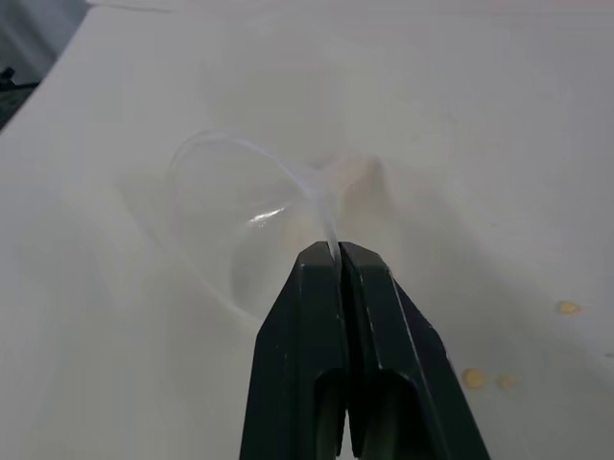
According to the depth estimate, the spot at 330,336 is 62 mm from the camera.
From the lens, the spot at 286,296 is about 71 mm away.
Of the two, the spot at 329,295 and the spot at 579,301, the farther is the spot at 579,301.
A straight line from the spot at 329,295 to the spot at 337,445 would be 25 mm long.
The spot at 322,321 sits 64 mm from the camera.
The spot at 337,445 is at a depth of 63 mm.
